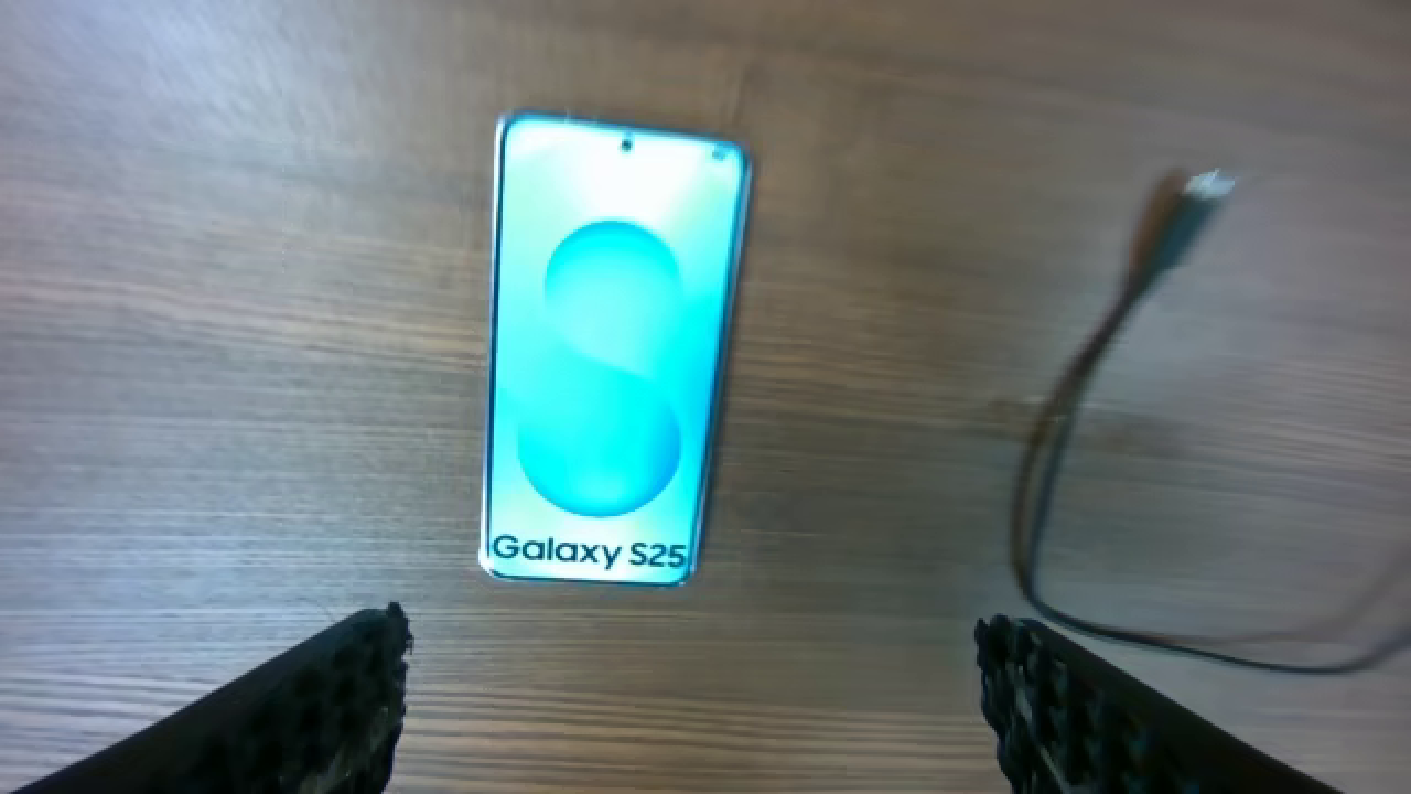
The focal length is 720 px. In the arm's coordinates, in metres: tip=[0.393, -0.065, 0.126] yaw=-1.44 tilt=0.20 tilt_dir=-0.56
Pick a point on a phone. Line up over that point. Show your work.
Phone: at (614, 353)
Where the gripper would land: (650, 382)
Gap right in the picture: about -0.011 m
Gap up in the picture: about 0.009 m
Picture right, in the arm's axes = (cos(yaw), sin(yaw)) = (cos(-1.44), sin(-1.44)) = (0.130, -0.991)
Picture up, in the arm's axes = (-sin(yaw), cos(yaw)) = (0.991, 0.130)
Move = gap right * picture right + gap up * picture up = -0.011 * (0.130, -0.991) + 0.009 * (0.991, 0.130) = (0.007, 0.012) m
Target = tip + move = (0.393, -0.065) + (0.007, 0.012) = (0.400, -0.053) m
Length of the move = sqrt(0.007^2 + 0.012^2) = 0.014 m
Already lined up (within 0.02 m)? 0.014 < 0.02, so yes
